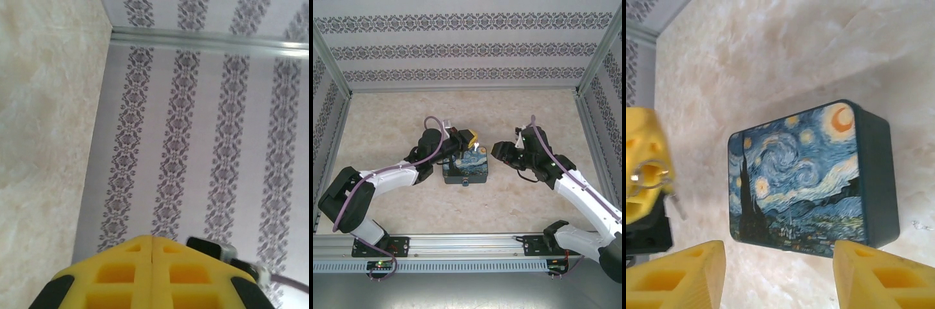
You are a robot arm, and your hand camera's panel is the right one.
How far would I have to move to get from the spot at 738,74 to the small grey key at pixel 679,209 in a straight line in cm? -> Around 31.6 cm.
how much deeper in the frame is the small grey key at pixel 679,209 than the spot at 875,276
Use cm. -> Around 47.9 cm.
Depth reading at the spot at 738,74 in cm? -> Around 44.0 cm.
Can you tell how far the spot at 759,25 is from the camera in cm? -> Around 41.2 cm.
